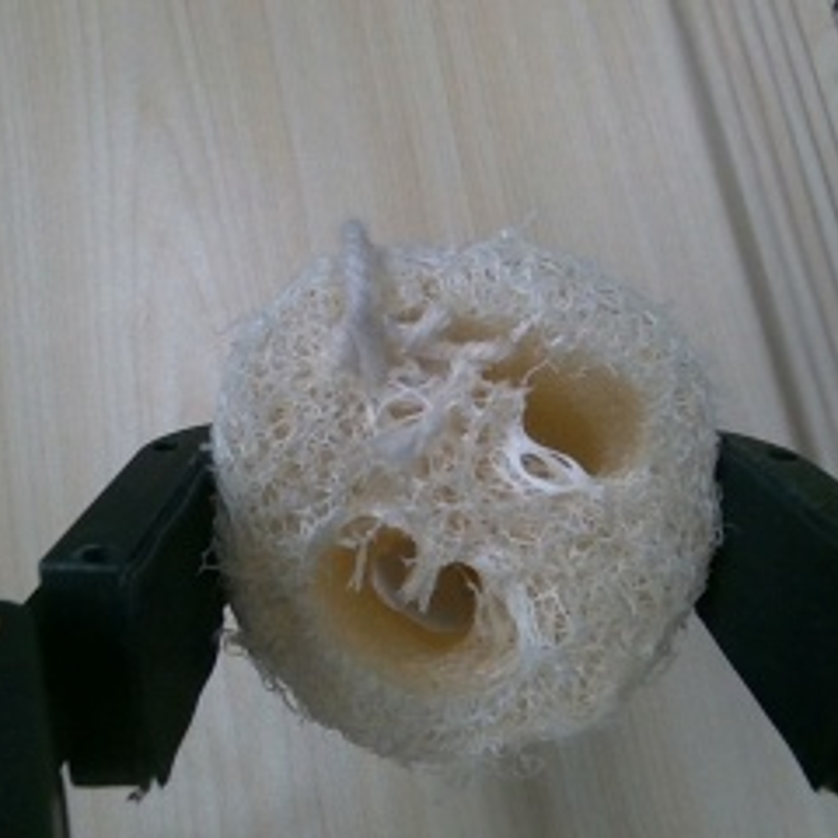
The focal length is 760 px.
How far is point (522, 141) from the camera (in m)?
0.191
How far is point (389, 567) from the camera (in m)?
0.077
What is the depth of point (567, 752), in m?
0.169
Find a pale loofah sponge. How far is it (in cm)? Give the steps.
Pixel: (466, 434)
Opposite edges: (466, 249), (466, 759)
Apparent size = 759 - 249 = 510 px
Actual size ≈ 4.9 cm
Depth = focal length * actual size / apparent size = 760 * 4.9 / 510 = 7.3 cm
